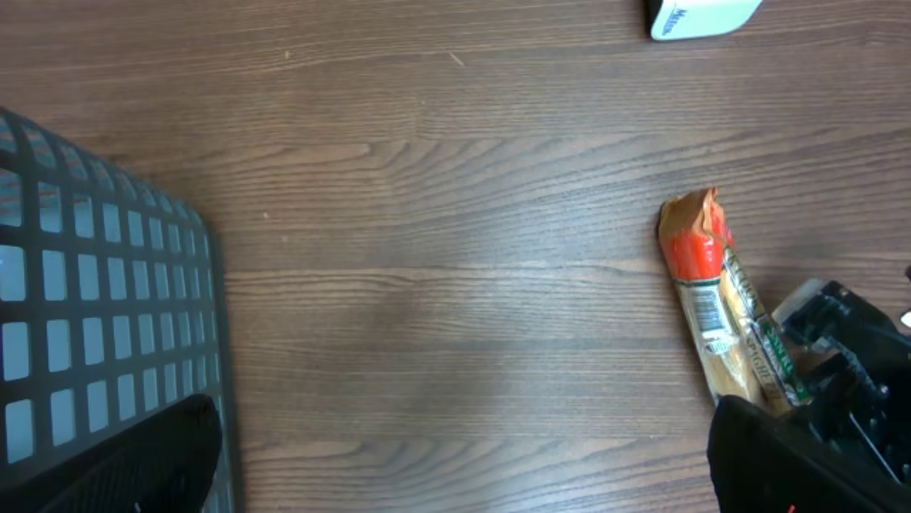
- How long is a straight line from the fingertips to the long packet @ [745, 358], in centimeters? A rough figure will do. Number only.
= 38
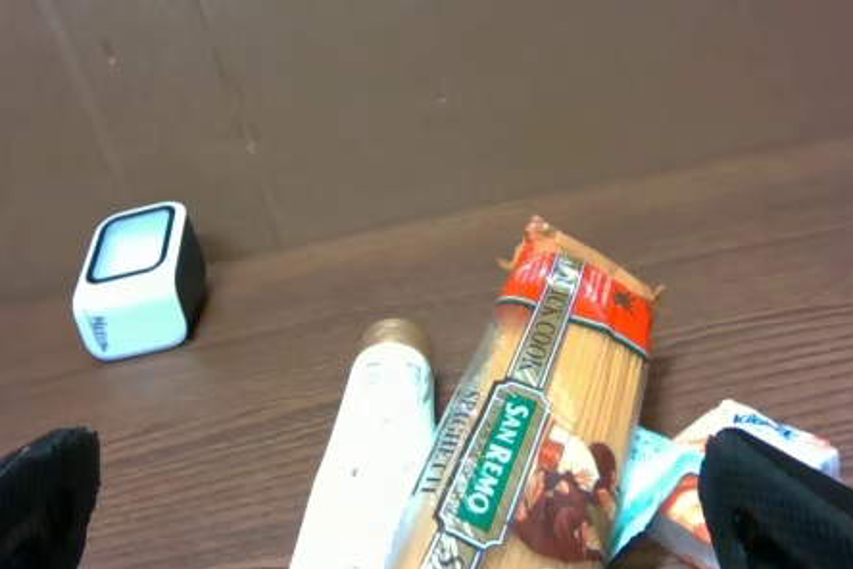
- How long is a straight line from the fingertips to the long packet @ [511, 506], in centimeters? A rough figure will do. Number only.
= 16
